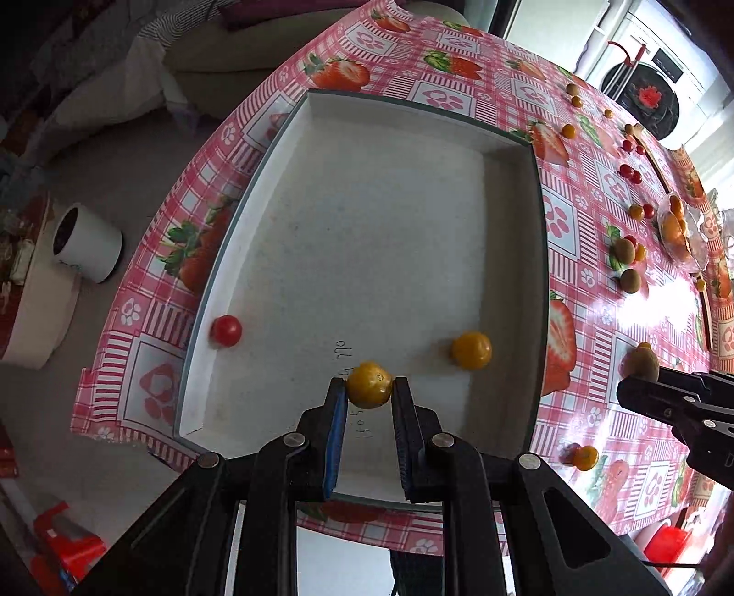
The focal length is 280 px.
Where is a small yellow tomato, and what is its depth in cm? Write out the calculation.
Pixel: (369, 384)
Endpoints: (356, 406), (382, 367)
Apparent size = √((382 − 356)² + (406 − 367)²) = 47 px
Actual size ≈ 2.0 cm
Depth = focal length × actual size ÷ apparent size = 280 × 2.0 ÷ 47 = 11.9 cm
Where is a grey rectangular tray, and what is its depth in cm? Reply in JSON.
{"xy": [514, 257], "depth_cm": 19.9}
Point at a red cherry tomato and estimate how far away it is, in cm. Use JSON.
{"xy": [226, 330], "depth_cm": 16.0}
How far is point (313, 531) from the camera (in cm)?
14.7
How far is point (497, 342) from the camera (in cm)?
18.2
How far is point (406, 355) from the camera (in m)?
0.177
